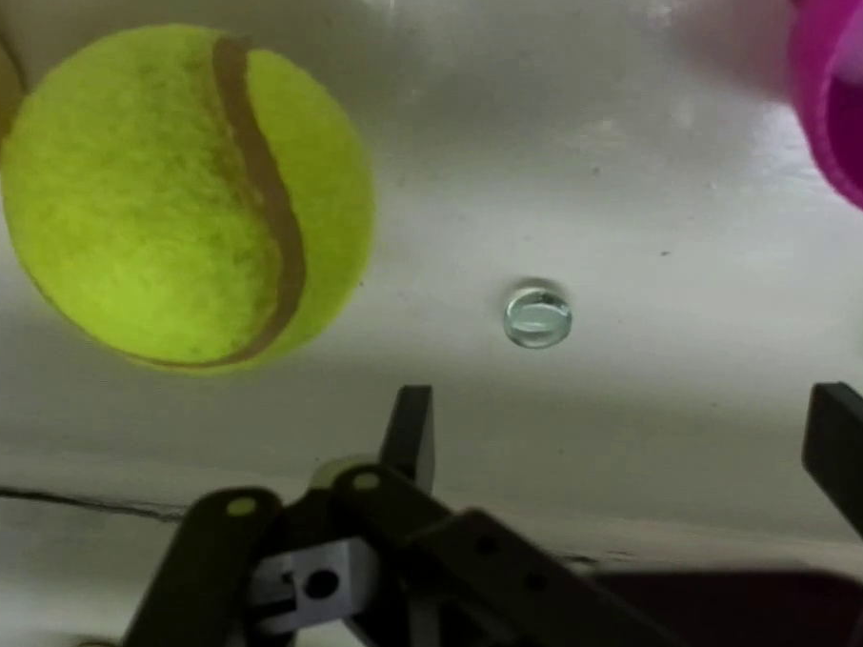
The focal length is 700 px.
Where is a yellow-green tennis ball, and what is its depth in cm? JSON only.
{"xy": [190, 192], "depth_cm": 10.6}
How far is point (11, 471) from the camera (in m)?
0.23
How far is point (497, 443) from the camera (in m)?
0.23
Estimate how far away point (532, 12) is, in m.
0.14
